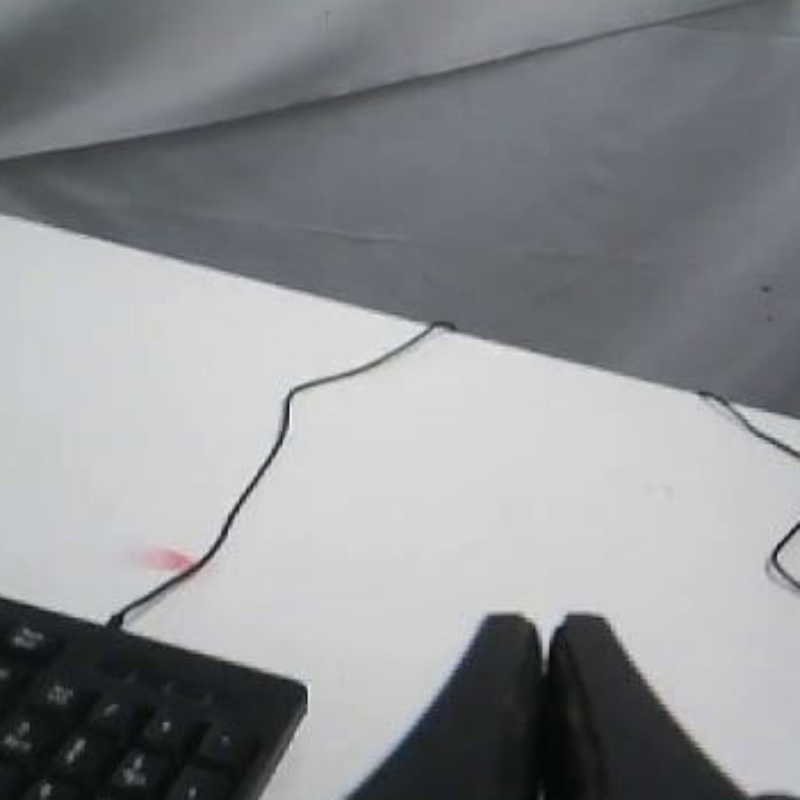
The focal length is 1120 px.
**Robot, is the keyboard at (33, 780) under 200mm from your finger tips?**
no

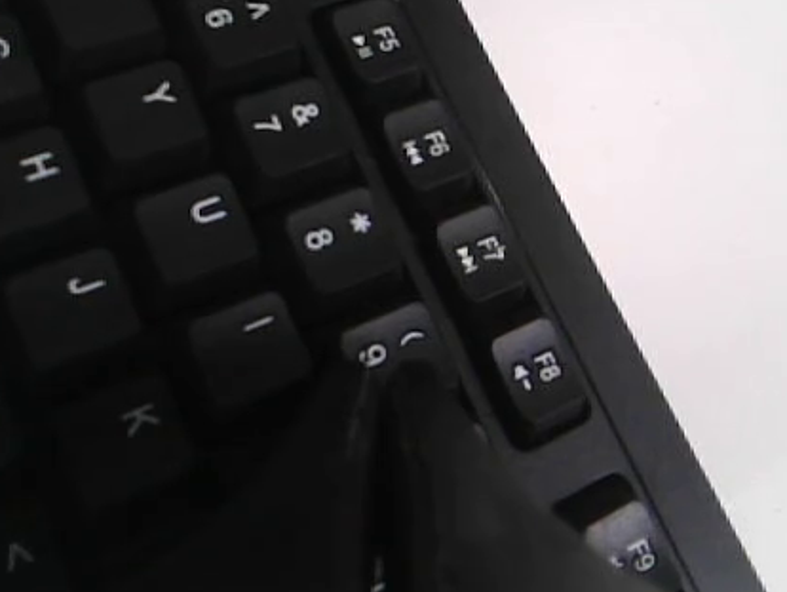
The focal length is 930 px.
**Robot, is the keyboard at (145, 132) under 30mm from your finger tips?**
no

